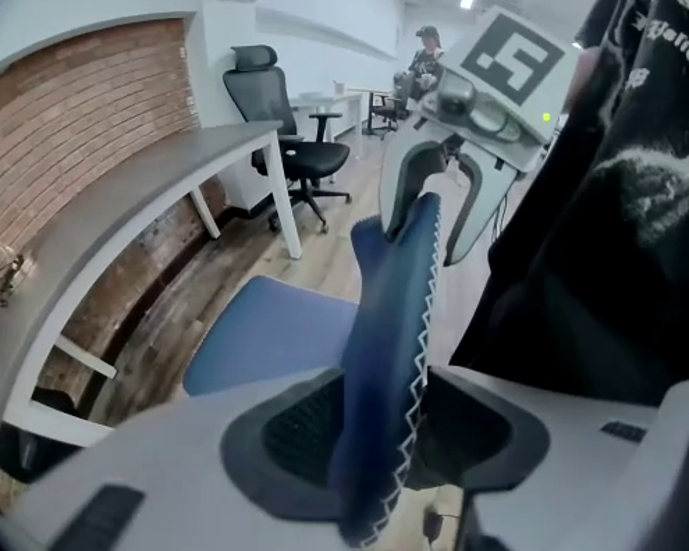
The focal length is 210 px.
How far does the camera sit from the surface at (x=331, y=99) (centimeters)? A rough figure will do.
Maybe 131 centimeters.
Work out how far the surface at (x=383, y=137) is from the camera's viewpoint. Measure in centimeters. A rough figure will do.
Roughly 288 centimeters.
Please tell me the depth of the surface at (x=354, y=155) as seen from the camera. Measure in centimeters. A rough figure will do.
About 234 centimeters.
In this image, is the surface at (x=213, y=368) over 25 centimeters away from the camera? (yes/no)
Yes.
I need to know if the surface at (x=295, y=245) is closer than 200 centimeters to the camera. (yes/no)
Yes.
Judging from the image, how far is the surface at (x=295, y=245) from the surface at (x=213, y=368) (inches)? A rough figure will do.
Best guess: 32 inches.
